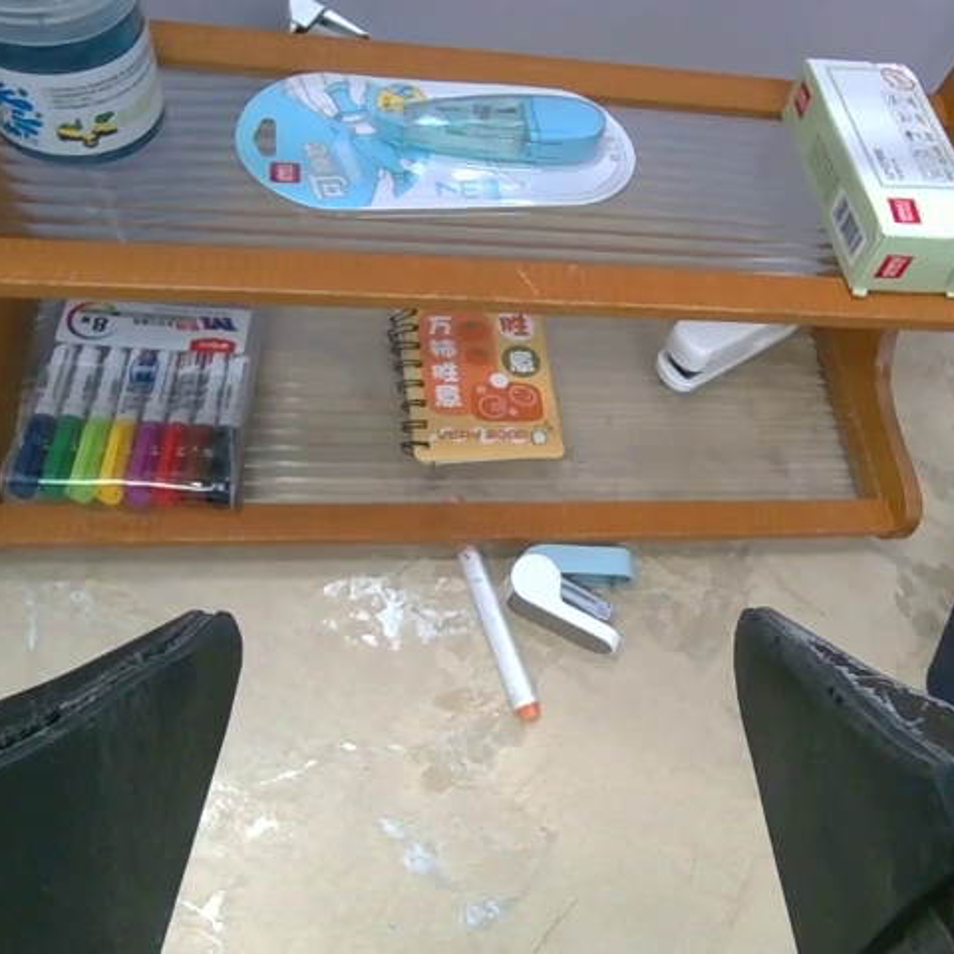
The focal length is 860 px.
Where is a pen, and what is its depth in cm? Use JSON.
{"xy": [501, 629], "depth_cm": 43.4}
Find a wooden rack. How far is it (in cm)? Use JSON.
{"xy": [428, 279], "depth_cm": 32.9}
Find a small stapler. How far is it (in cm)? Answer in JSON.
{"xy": [567, 593], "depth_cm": 43.5}
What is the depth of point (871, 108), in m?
0.372
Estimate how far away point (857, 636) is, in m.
0.481
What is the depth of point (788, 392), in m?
0.536
